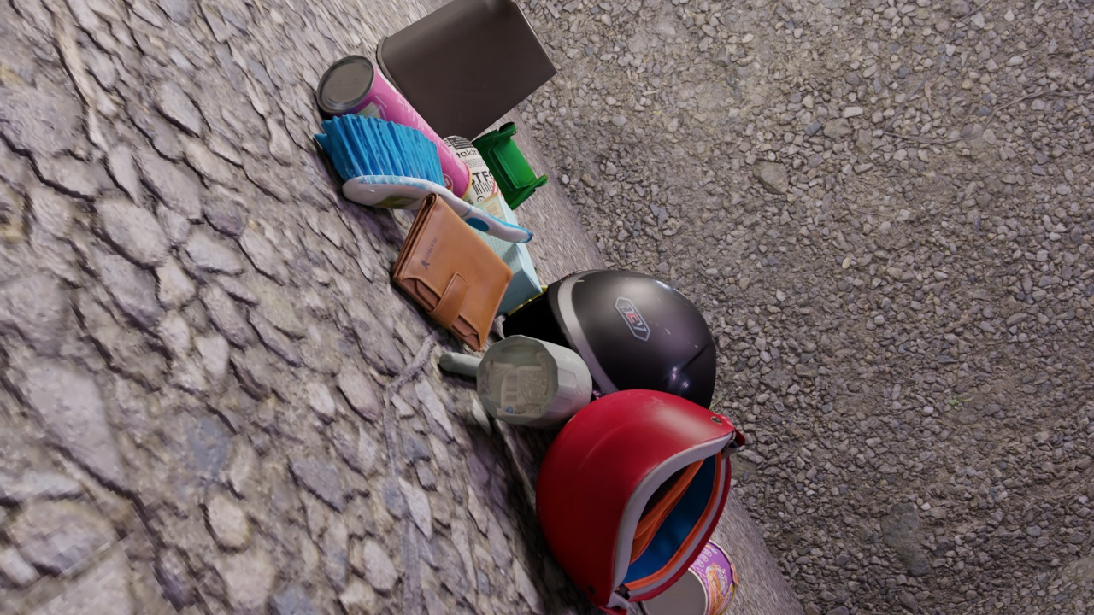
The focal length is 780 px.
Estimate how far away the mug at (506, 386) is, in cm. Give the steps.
Edge pixels: (439, 360), (591, 398)
Real size across the line of sight: about 14.7 cm
Size in pixels = sqrt((591 - 439)^2 + (398 - 360)^2) = 157 px
Depth = focal length * real size / size in pixels = 780 * 14.7 / 157 = 73.0 cm
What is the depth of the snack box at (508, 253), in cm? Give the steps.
Edge pixels: (492, 198), (520, 306)
Real size across the line of sight: about 14.2 cm
Size in pixels = sqrt((520 - 492)^2 + (306 - 198)^2) = 112 px
Depth = focal length * real size / size in pixels = 780 * 14.2 / 112 = 98.9 cm
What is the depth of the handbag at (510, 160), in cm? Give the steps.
Edge pixels: (490, 131), (530, 196)
Real size across the line of sight: about 12.5 cm
Size in pixels = sqrt((530 - 490)^2 + (196 - 131)^2) = 76 px
Depth = focal length * real size / size in pixels = 780 * 12.5 / 76 = 128.3 cm
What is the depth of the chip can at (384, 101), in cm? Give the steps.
Edge pixels: (320, 80), (470, 174)
Real size across the line of sight: about 19.5 cm
Size in pixels = sqrt((470 - 320)^2 + (174 - 80)^2) = 177 px
Depth = focal length * real size / size in pixels = 780 * 19.5 / 177 = 85.9 cm
